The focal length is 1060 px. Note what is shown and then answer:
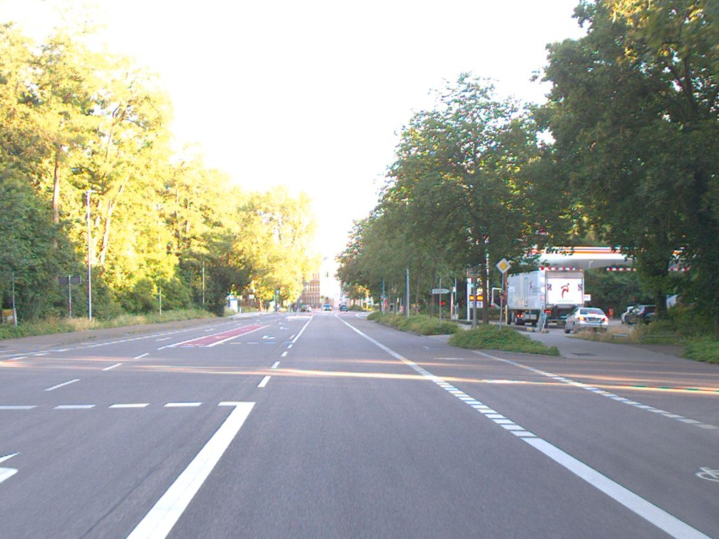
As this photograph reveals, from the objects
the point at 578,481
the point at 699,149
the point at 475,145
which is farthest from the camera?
the point at 475,145

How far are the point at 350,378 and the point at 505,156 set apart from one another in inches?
881

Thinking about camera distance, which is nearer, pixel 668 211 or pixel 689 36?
pixel 689 36

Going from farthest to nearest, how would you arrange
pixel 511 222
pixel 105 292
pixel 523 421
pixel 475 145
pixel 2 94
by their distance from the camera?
pixel 105 292, pixel 2 94, pixel 475 145, pixel 511 222, pixel 523 421

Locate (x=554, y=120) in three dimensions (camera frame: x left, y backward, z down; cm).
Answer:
(-806, -4405, -585)

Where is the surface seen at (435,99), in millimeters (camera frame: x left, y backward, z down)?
(-2990, -41742, -6325)

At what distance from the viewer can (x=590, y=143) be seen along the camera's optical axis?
133ft

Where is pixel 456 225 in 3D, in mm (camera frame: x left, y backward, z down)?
(-3601, -39235, -1520)

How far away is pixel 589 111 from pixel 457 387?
23990mm

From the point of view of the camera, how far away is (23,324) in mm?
52729

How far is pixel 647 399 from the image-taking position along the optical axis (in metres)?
18.7

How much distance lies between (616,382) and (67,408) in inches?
454

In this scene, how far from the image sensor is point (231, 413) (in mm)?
14824

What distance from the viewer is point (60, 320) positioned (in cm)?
6047

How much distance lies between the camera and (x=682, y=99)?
4577 cm

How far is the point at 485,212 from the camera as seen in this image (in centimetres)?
3858

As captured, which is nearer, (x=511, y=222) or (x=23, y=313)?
(x=511, y=222)

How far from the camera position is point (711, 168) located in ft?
128

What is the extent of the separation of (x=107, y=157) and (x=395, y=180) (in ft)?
135

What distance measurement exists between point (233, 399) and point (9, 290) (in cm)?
3739

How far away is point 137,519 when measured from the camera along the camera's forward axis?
7.48 meters

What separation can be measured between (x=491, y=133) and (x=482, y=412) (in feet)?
81.2
